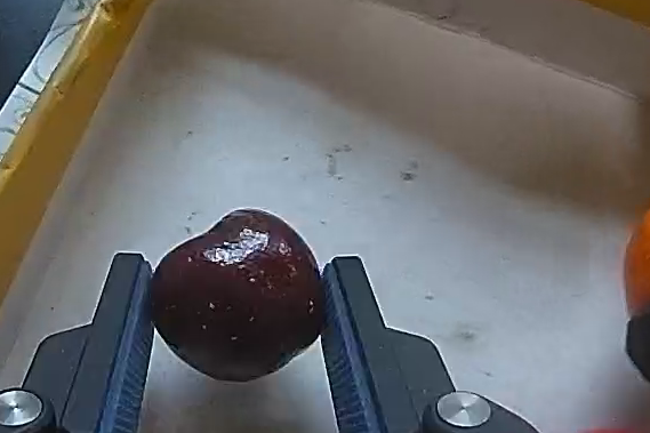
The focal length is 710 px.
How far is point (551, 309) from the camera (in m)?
0.14
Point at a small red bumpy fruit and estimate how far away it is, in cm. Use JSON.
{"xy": [239, 296], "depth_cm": 10.9}
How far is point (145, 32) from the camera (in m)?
0.17
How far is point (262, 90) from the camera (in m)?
0.17
